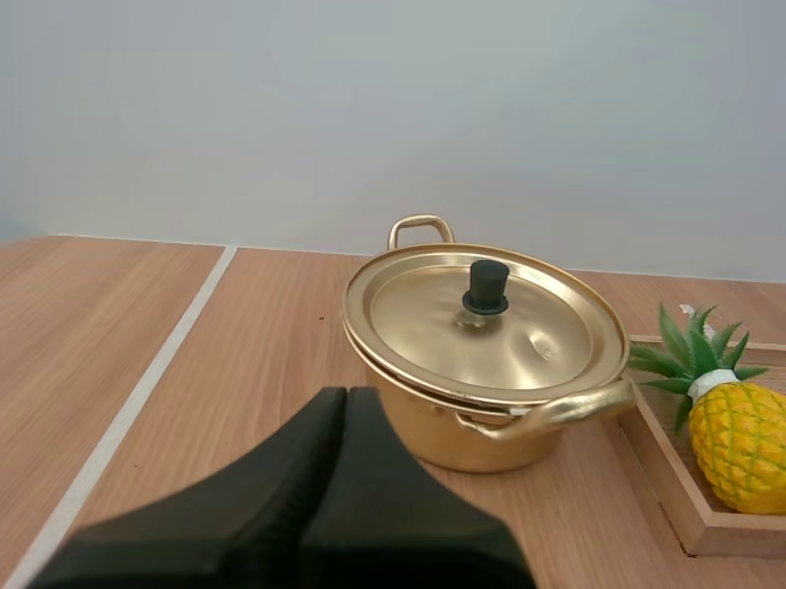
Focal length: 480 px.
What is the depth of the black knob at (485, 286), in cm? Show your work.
True span ≈ 3.1 cm
Opposite edges: (484, 314), (486, 260)
Span in the image = √((486 - 484)² + (314 - 260)²) = 54 px
Depth = focal length · true span / span in the image = 480 · 3.1 / 54 = 27.6 cm
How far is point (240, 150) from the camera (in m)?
0.436
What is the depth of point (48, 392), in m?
0.299
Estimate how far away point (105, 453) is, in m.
0.265
